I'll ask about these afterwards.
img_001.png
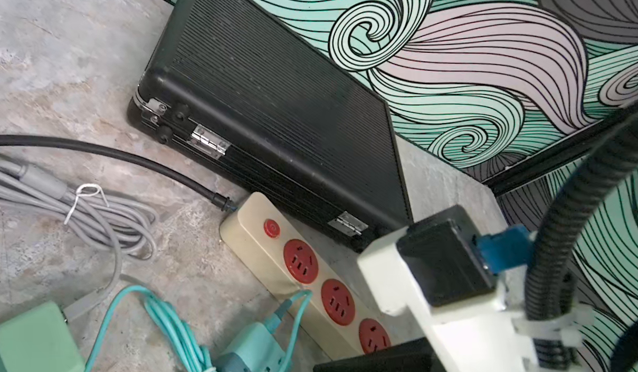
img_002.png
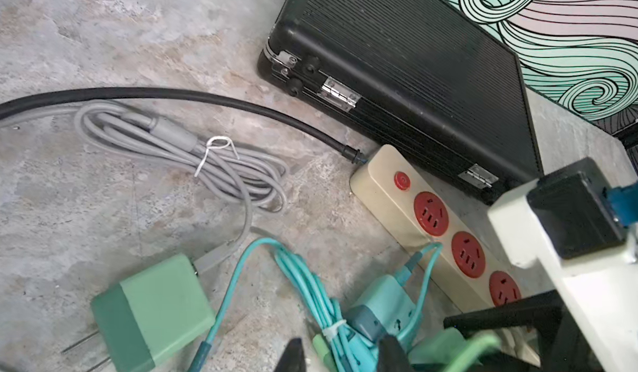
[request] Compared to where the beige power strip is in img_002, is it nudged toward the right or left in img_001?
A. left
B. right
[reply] A. left
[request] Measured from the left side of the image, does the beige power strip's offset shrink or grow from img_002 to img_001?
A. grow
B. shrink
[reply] B. shrink
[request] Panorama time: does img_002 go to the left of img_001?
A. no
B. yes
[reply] B. yes
